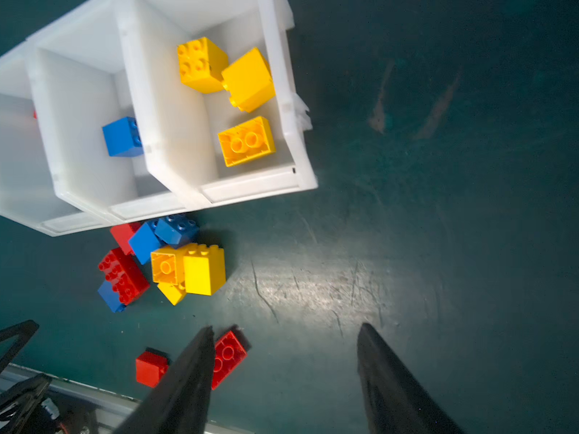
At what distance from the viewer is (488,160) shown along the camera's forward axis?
0.664 ft

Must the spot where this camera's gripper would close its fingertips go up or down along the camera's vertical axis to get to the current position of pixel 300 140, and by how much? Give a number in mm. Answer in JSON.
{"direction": "up", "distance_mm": 96}

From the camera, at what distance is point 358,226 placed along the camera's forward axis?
0.779ft

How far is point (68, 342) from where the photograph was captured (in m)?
0.39

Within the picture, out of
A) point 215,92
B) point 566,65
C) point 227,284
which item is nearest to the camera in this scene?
point 566,65

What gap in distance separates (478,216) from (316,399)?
23.8 cm

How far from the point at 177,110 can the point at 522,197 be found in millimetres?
295

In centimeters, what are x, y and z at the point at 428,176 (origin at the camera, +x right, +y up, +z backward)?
(12.0, 3.3, -21.5)

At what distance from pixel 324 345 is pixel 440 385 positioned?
0.11 metres

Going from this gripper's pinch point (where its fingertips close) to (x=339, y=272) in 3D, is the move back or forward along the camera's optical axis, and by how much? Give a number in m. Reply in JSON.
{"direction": "forward", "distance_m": 0.153}

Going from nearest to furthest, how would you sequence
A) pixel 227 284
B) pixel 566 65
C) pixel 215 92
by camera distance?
pixel 566 65 → pixel 215 92 → pixel 227 284

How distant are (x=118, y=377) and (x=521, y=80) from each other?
1.860ft

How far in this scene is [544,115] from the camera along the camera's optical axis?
7.42 inches

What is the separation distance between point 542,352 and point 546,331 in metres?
0.02

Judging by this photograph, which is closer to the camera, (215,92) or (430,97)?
(430,97)

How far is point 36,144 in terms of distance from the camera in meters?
0.29

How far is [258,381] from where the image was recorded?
0.30m

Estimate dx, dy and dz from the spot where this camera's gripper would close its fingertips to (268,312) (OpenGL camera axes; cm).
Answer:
(-1.9, -5.4, -18.2)

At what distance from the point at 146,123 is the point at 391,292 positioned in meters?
0.26

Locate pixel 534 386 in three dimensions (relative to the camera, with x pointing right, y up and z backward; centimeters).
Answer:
(20.6, -13.3, -22.1)

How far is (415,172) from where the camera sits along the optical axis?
0.712ft

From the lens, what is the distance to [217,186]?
220 millimetres

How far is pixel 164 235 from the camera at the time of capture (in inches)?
10.25

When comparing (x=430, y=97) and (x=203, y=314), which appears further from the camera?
(x=203, y=314)

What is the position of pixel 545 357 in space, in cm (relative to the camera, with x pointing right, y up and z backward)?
(21.0, -10.8, -21.5)

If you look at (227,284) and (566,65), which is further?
(227,284)

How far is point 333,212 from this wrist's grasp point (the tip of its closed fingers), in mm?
161
